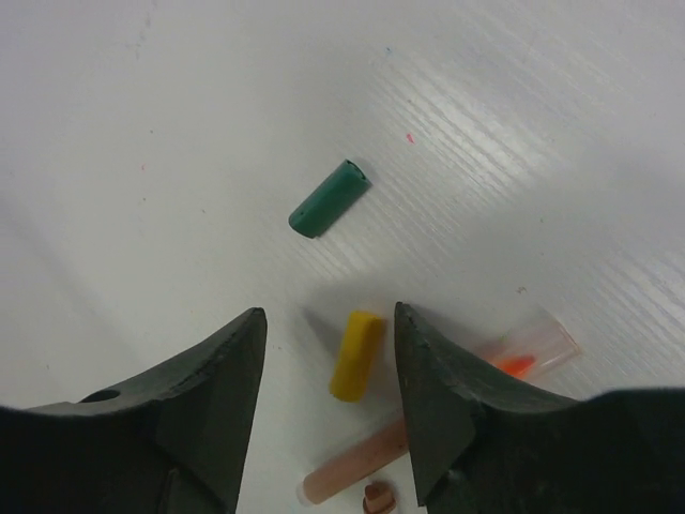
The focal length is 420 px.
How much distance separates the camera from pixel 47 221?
225 mm

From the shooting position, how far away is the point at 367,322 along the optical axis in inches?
5.93

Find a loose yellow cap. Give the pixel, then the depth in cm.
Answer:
[355, 354], 15.2 cm

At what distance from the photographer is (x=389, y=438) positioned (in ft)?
0.497

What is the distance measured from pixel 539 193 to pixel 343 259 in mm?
69

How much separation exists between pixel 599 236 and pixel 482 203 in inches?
1.36

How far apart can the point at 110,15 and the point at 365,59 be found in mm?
130

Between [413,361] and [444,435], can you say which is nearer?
[444,435]

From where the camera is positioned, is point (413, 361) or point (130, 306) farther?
point (130, 306)

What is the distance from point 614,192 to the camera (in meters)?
0.119

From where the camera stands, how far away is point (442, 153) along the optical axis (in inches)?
5.40

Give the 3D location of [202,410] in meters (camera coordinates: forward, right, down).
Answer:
(0.084, -0.028, 0.030)

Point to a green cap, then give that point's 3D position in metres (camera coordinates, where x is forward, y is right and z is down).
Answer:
[329,199], at (0.148, -0.005, -0.021)

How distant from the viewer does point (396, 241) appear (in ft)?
0.482

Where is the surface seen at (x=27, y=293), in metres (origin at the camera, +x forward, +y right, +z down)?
(0.239, -0.182, 0.020)

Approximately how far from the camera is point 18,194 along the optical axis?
233 mm

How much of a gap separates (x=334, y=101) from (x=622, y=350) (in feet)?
0.401

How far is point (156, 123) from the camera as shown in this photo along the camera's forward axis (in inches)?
7.32
